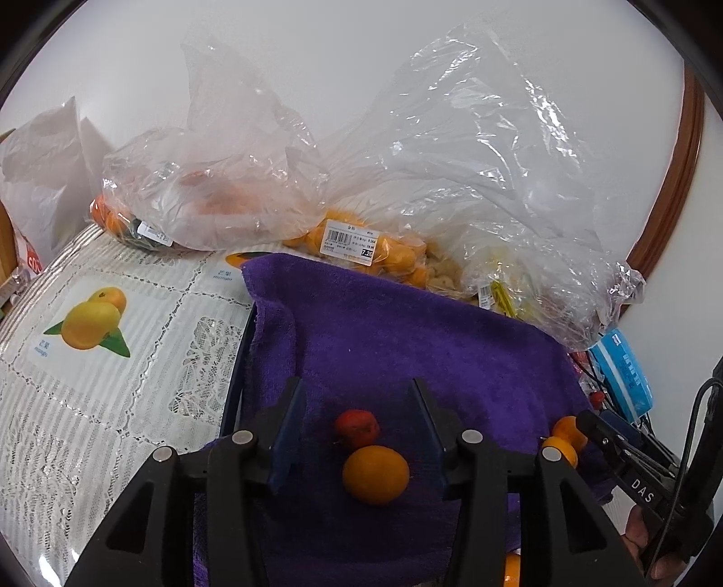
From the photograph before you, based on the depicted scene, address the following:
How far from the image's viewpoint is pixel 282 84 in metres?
0.25

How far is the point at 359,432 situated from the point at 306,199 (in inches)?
5.73

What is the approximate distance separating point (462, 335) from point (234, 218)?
225 mm

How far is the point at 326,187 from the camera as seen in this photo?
6.69 inches

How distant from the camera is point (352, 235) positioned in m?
0.28

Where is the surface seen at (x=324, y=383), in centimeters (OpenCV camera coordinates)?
(-2.1, 4.5, 17.6)

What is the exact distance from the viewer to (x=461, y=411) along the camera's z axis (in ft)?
0.64

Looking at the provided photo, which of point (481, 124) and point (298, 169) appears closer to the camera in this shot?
point (481, 124)

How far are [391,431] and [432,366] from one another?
0.251ft

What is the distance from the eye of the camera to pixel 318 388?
17.1 cm

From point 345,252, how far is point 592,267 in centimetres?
25.1

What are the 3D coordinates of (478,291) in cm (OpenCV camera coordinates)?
(13.4, -2.5, 28.7)

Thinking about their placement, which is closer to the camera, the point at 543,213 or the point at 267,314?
the point at 543,213

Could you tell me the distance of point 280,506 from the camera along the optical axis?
0.11m

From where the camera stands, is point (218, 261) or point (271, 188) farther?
point (218, 261)

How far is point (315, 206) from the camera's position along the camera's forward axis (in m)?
0.17

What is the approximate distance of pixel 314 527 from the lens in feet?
0.35

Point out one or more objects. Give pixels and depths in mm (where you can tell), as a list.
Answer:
- lace tablecloth (134, 361)
- small red fruit (356, 426): 137 mm
- purple towel (407, 344): 231 mm
- small orange fruit (375, 474): 115 mm
